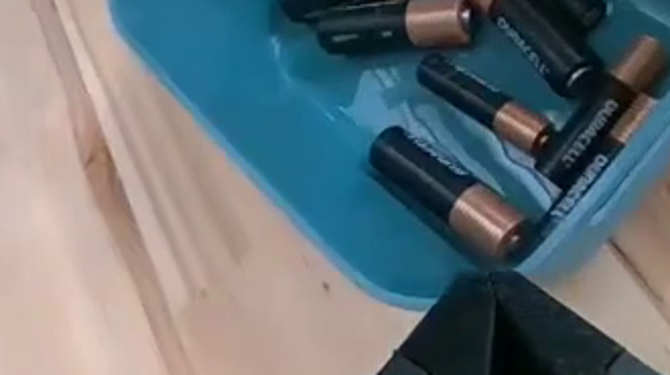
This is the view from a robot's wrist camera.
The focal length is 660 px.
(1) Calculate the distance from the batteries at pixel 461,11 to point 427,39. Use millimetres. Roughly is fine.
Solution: 13 millimeters
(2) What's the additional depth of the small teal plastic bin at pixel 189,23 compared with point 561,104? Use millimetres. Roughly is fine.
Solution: 35 millimeters
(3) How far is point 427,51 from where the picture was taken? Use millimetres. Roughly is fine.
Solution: 193 millimeters
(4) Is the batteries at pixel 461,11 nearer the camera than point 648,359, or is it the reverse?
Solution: Point 648,359
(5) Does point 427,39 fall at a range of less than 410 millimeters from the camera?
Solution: Yes
